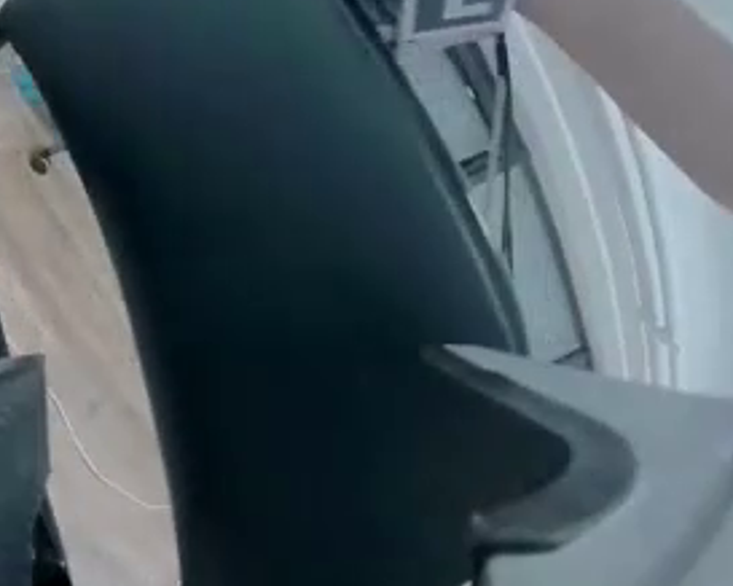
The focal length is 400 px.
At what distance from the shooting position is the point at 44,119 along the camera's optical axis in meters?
1.03

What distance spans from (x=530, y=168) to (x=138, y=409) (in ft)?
8.23

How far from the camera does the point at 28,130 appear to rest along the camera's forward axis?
955 mm

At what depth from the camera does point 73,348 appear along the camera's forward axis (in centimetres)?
100.7

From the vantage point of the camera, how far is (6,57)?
2.864 ft

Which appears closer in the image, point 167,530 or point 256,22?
point 256,22

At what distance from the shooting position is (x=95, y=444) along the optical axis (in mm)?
994

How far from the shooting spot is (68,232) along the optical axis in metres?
1.08

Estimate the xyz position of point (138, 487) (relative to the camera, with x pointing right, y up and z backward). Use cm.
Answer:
(-62.8, -62.6, -109.9)

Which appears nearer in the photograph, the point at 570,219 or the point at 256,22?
the point at 256,22

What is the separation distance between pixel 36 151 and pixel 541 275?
10.138 ft

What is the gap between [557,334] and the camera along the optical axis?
10.871 ft

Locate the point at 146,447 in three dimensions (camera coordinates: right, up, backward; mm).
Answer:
(-653, -529, -1184)

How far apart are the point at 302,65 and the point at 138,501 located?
135.2 cm

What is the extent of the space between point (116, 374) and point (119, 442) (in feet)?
0.68

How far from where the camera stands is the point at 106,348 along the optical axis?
113.3cm

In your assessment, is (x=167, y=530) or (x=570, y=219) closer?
(x=167, y=530)
